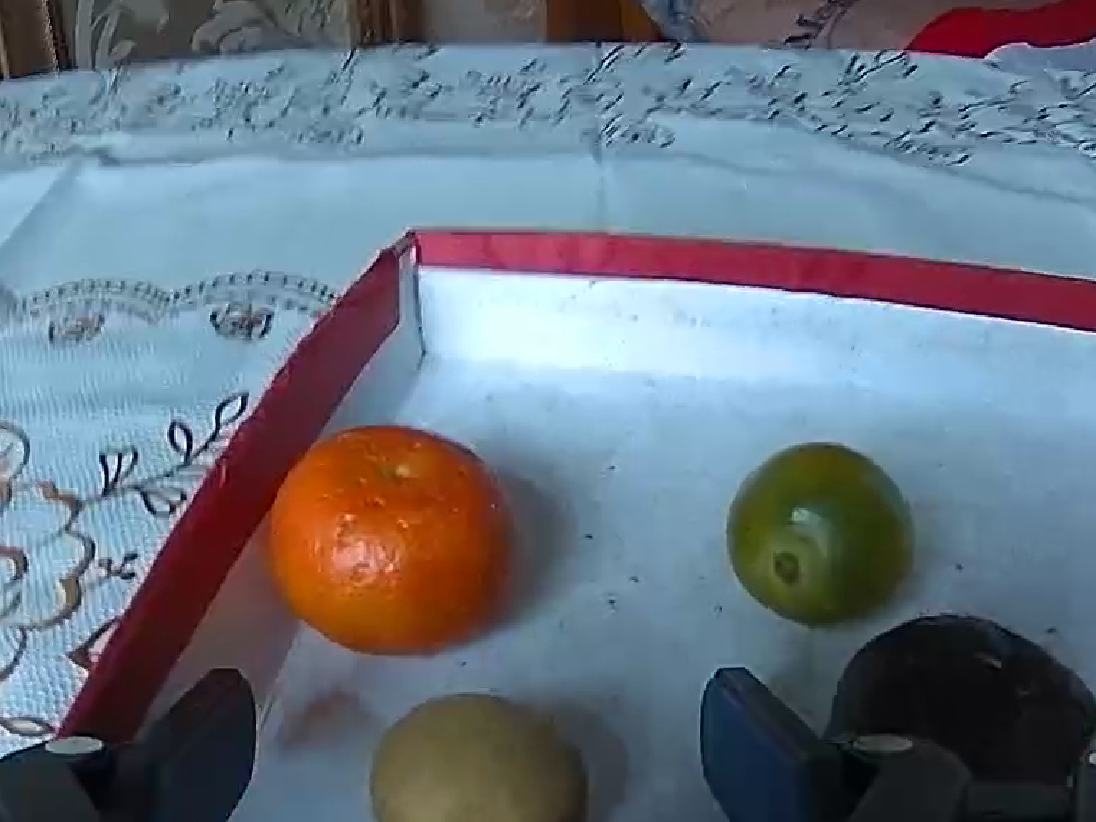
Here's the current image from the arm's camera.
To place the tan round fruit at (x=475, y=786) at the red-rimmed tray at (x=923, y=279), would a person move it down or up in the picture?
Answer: Up
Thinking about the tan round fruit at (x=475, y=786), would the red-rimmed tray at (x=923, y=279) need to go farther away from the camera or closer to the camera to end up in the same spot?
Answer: Closer
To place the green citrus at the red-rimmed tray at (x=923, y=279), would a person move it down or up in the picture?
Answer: Up
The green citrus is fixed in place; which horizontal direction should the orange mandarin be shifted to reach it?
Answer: Right
